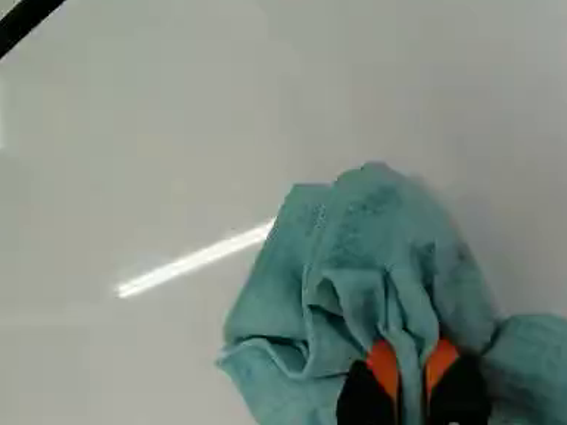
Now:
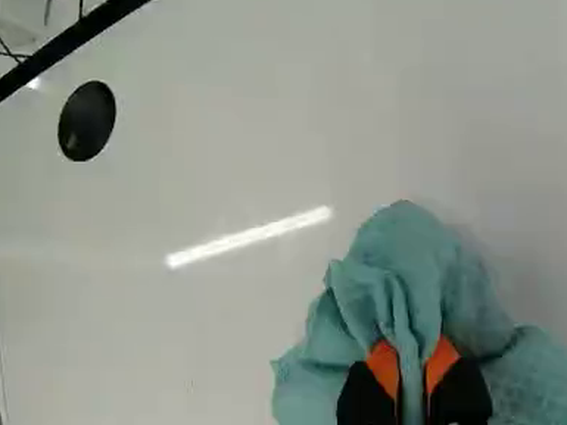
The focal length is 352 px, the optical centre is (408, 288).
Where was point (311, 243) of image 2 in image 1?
[206, 329]
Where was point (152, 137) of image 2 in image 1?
[26, 211]
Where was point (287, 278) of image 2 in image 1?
[186, 371]
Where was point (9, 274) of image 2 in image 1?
out of view
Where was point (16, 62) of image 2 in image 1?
out of view
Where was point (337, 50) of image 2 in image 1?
[209, 94]
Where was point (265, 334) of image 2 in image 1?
out of view
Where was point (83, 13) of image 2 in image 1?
out of view
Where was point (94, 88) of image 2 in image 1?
out of view
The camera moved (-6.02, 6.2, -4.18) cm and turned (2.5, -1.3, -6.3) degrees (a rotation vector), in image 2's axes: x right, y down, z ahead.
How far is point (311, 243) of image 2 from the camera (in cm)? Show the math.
Match in image 1: (206, 329)
Lens distortion: small
With the camera's turn undone = (206, 329) rotated by (-2.5, 1.3, 6.3) degrees = (211, 322)
Parallax in x = 211 - 311 = -100 px
Pixels from centre = 211 - 408 = -197 px
Depth = (focal length × move right - pixels from centre × move ahead) / parallax = (352 × (-6.02) - (-197) × (-4.18)) / (-100) = (-2119.04 - 823.46) / (-100) = -2942.5 / (-100) = 29.4 cm
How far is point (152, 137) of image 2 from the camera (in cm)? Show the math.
Match in image 1: (26, 211)
Lens distortion: too large to triangulate
Depth ≈ 35.0 cm
